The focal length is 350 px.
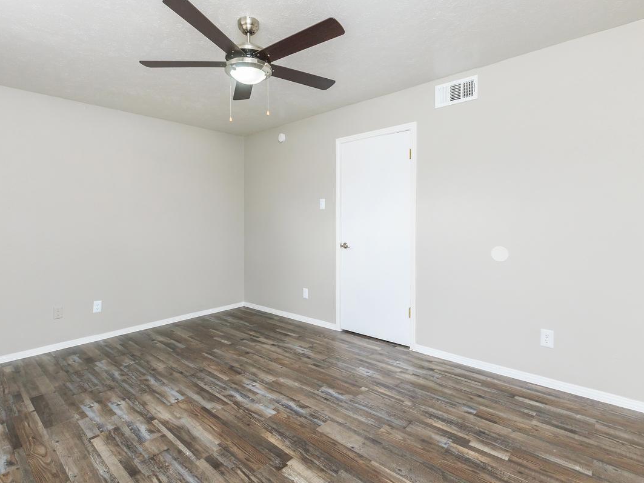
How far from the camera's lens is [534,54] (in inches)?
104

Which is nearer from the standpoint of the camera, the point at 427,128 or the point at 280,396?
the point at 280,396

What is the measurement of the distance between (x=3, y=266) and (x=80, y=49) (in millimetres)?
2074

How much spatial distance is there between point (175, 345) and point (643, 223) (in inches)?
154

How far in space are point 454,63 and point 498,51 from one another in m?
0.31

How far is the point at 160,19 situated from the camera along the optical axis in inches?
82.3

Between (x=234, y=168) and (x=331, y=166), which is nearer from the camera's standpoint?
(x=331, y=166)

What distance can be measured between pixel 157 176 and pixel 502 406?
4086 mm

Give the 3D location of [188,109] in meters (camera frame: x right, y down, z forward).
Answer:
(-1.46, -1.43, 3.75)

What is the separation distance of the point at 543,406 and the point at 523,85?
7.57 ft

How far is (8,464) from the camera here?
5.73ft

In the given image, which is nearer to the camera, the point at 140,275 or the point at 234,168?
the point at 140,275

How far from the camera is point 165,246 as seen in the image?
4226 millimetres

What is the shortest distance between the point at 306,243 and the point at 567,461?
10.1 feet

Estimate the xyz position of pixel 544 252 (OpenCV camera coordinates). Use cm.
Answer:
(166, 8, 266)

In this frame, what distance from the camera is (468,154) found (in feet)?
9.82

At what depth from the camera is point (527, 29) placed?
2325 mm

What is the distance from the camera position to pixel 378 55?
8.61 feet

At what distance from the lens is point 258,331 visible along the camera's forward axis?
156 inches

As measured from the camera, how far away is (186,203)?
4411 millimetres

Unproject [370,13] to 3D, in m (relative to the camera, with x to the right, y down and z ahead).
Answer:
(0.29, -1.37, 2.10)

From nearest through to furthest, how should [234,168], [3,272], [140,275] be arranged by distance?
[3,272] → [140,275] → [234,168]

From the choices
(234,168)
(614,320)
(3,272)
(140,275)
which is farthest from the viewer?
(234,168)
